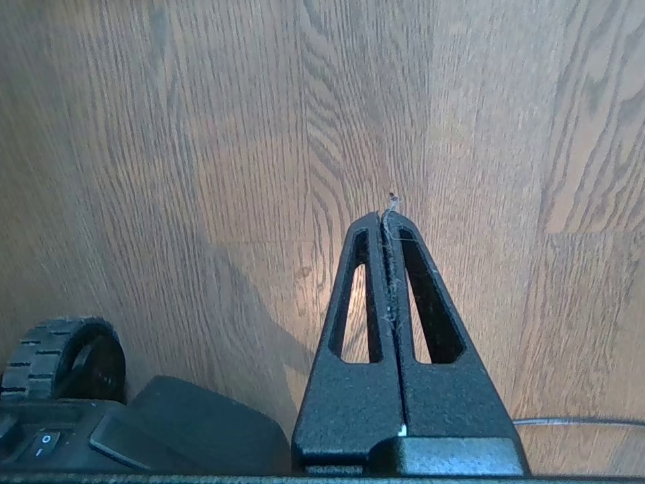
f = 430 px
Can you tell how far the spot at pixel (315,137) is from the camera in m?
0.443m
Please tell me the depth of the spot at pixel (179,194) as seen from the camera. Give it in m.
0.477m
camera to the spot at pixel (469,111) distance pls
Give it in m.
0.420m
